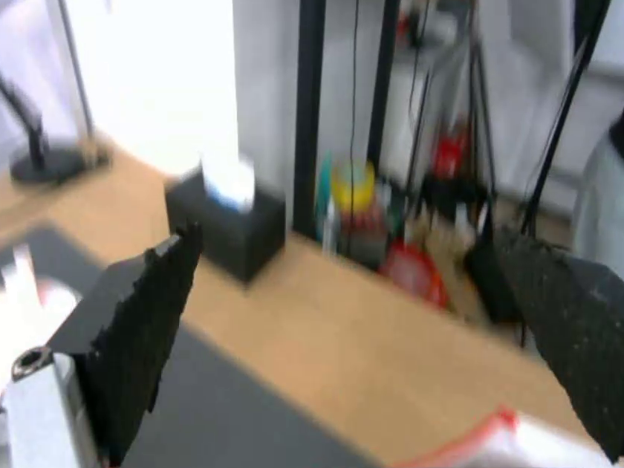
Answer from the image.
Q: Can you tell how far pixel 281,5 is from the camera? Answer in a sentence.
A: From the lens, pixel 281,5 is about 76.6 centimetres away.
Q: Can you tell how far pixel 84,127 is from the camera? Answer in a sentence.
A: From the lens, pixel 84,127 is about 103.0 centimetres away.
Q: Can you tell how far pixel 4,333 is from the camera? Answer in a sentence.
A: From the lens, pixel 4,333 is about 33.2 centimetres away.
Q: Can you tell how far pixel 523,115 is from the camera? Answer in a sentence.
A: From the lens, pixel 523,115 is about 226.4 centimetres away.
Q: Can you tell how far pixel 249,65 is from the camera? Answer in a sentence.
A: From the lens, pixel 249,65 is about 74.1 centimetres away.
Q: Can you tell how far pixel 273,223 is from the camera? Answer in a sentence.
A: From the lens, pixel 273,223 is about 67.9 centimetres away.
